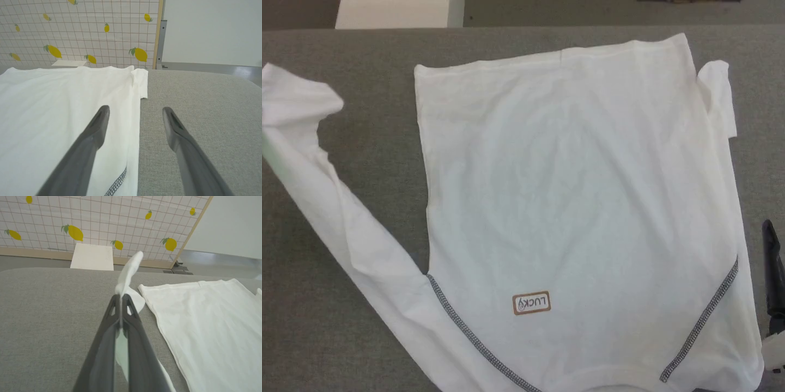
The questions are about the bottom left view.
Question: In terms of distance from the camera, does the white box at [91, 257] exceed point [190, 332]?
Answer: Yes.

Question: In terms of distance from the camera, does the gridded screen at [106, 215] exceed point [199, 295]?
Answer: Yes.

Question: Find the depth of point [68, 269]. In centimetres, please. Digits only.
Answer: 35.2

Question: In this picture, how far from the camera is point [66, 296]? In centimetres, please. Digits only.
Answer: 29.1

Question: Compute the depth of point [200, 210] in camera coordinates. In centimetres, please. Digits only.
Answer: 74.8

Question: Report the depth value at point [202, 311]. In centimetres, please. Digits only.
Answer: 34.1

